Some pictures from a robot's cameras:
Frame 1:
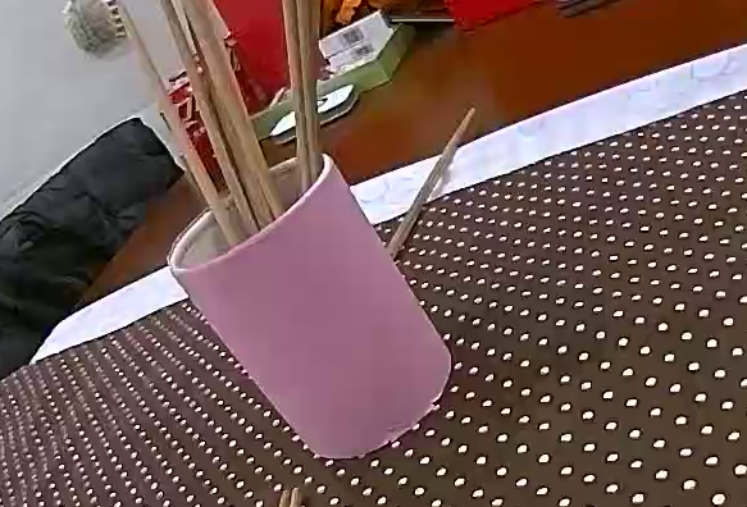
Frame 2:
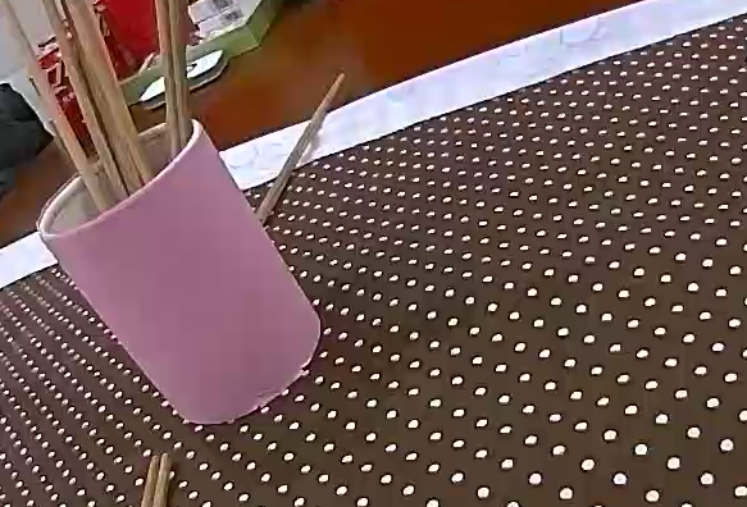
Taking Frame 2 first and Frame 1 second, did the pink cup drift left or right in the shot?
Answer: right
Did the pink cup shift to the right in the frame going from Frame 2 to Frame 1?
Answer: yes
